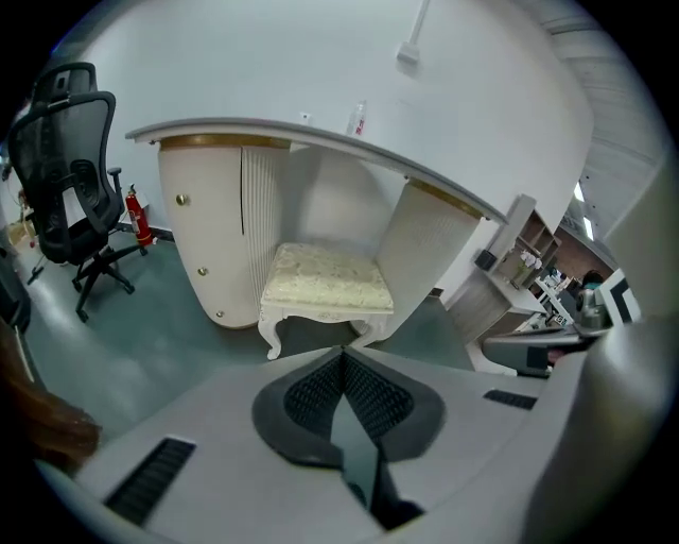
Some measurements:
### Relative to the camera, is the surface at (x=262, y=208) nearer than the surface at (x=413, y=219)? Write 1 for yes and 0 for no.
1

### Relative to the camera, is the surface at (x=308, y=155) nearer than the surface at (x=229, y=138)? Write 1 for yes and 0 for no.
0

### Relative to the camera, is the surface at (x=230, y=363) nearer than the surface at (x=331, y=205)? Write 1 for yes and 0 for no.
1

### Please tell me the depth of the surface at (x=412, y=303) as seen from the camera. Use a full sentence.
Seen from the camera, the surface at (x=412, y=303) lies at a depth of 601 millimetres.

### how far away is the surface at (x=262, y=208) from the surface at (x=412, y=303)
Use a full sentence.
Measured point to point, the surface at (x=412, y=303) and the surface at (x=262, y=208) are 615 millimetres apart.

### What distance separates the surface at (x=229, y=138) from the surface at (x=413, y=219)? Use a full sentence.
As the crow flies, the surface at (x=229, y=138) to the surface at (x=413, y=219) is 508 millimetres.

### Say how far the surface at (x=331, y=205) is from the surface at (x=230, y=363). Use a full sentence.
The distance of the surface at (x=331, y=205) from the surface at (x=230, y=363) is about 851 millimetres.

